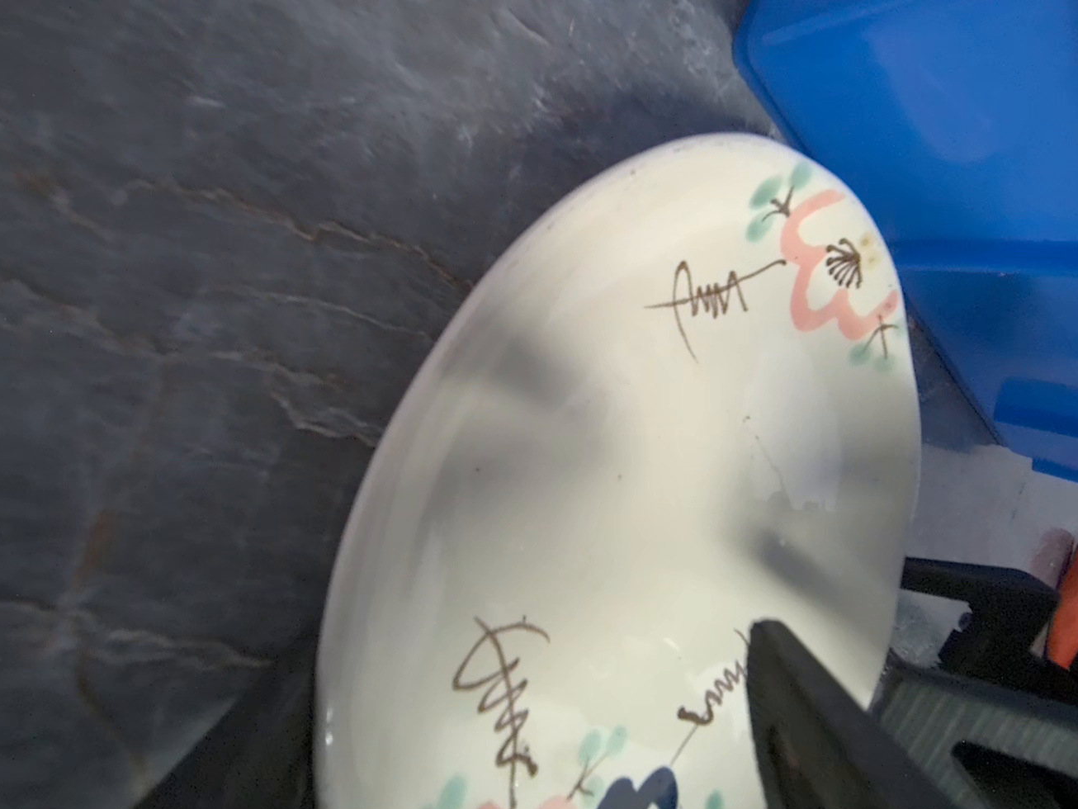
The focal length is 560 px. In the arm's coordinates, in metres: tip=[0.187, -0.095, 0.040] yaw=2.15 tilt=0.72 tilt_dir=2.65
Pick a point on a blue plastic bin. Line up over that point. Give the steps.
Blue plastic bin: at (1028, 38)
Going straight down, the gripper lands at: (476, 613)
Offset right in the picture ≈ 0.087 m
Offset up in the picture ≈ 0.101 m
Picture right, in the arm's axes = (cos(yaw), sin(yaw)) = (cos(2.15), sin(2.15)) = (-0.547, 0.837)
Picture up, in the arm's axes = (-sin(yaw), cos(yaw)) = (-0.837, -0.547)
Move = offset right × picture right + offset up × picture up = 0.087 × (-0.547, 0.837) + 0.101 × (-0.837, -0.547) = (-0.132, 0.018) m
New position = tip + move = (0.187, -0.095) + (-0.132, 0.018) = (0.055, -0.077) m
Length of the move = √((-0.132)² + 0.018²) = 0.133 m
Lined up before the move (within 0.02 m)? 0.133 ≥ 0.02, so no
